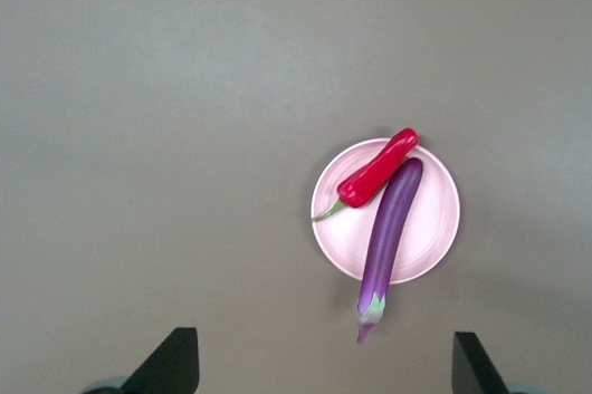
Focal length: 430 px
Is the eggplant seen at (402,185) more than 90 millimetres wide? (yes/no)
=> no
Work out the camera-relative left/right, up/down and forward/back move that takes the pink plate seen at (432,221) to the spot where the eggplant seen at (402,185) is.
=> left by 47 millimetres / up by 49 millimetres / back by 42 millimetres
